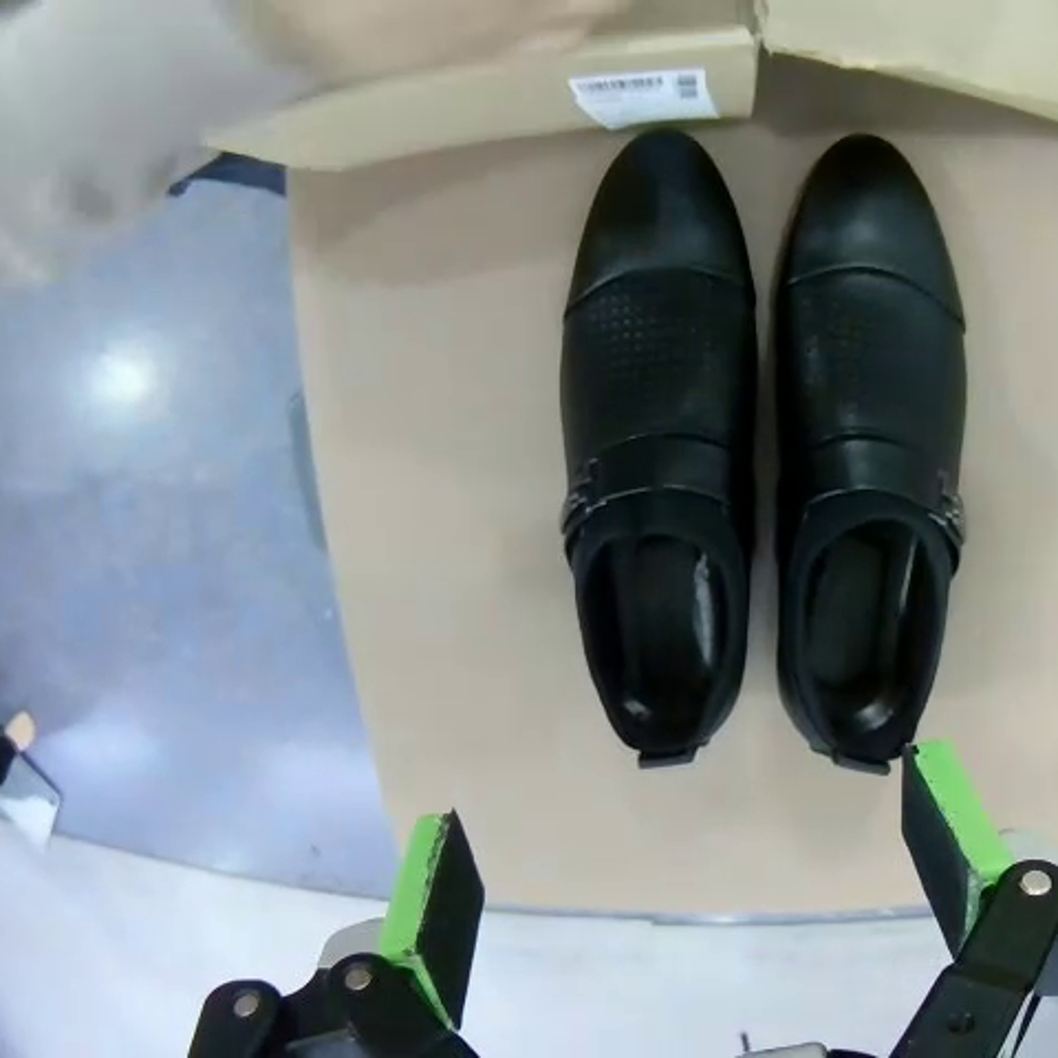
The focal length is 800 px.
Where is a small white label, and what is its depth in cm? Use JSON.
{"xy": [620, 100], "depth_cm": 27.3}
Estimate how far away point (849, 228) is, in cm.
31.0
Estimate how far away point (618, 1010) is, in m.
1.58
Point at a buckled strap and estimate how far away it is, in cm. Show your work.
Position in the image: (651, 463)
Endpoints: (568, 495), (732, 461)
Size in pixels = √((732 - 568)² + (495 - 461)²) = 167 px
Actual size ≈ 6.8 cm
Distance = focal length × actual size / size in pixels = 800 × 6.8 / 167 = 32.6 cm
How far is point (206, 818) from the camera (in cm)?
160.3
